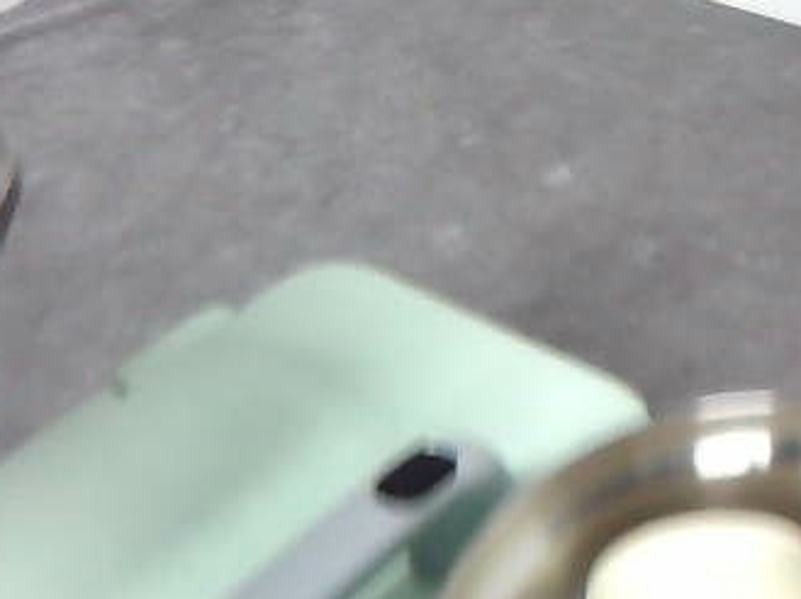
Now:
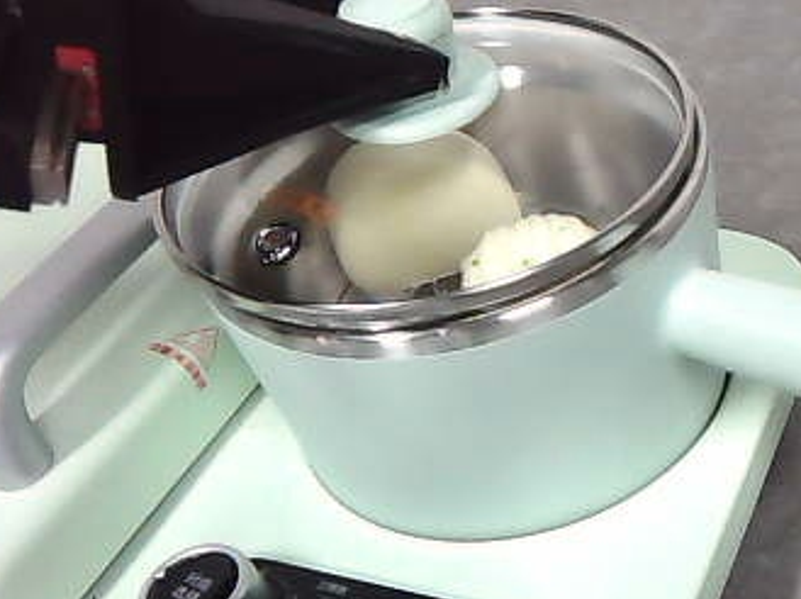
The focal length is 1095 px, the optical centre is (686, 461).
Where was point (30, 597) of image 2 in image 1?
out of view
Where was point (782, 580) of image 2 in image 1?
out of view
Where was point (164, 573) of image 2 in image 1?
out of view
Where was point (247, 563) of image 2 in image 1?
out of view
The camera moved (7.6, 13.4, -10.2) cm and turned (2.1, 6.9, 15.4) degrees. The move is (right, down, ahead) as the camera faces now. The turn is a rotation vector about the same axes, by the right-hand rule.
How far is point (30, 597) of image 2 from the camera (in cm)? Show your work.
Same point in image 1: out of view, so can't triangulate
Depth ≈ 32.3 cm
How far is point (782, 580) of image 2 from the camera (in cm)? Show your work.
Same point in image 1: out of view, so can't triangulate
Depth ≈ 38.2 cm
